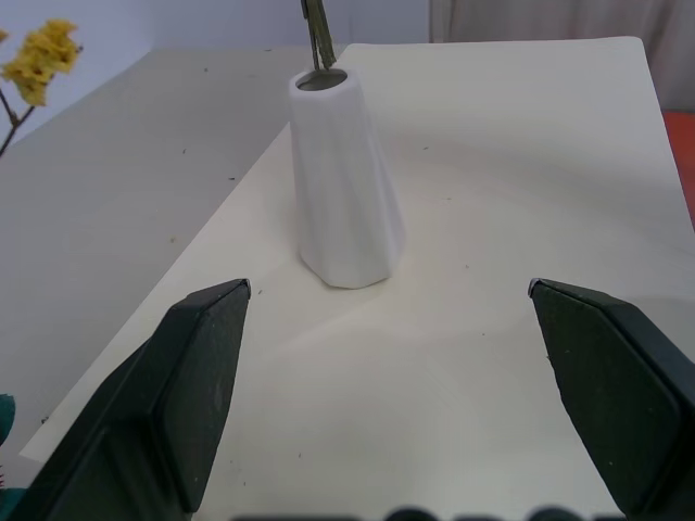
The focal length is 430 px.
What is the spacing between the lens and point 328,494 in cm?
23.0

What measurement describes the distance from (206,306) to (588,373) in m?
0.073

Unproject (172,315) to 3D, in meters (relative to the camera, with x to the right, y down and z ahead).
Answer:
(-0.031, 0.009, 0.076)

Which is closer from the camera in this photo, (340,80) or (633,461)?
(633,461)

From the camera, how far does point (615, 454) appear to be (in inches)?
2.87

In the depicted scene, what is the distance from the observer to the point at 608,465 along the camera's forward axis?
0.075 metres

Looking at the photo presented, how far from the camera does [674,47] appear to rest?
95.4 cm

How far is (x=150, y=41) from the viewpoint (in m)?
0.760

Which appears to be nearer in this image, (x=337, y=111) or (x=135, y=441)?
(x=135, y=441)

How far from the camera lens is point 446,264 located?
33.2 centimetres

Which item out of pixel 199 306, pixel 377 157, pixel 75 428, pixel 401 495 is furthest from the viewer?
pixel 377 157

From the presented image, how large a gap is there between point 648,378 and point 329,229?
0.246 metres

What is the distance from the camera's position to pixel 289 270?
1.167ft

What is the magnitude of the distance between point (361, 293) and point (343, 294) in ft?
0.044

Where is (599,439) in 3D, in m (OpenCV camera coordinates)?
(0.046, 0.032, 0.077)

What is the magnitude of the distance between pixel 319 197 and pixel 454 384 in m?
0.146

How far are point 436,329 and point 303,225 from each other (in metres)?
0.121

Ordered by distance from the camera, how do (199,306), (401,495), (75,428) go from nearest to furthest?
(75,428) → (199,306) → (401,495)

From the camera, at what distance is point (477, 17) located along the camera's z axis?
102.5 cm

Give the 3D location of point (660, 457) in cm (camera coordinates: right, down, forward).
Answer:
(4.7, 2.9, 6.3)

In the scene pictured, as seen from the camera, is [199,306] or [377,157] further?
[377,157]

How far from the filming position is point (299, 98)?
24.5 centimetres

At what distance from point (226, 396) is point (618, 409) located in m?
0.072
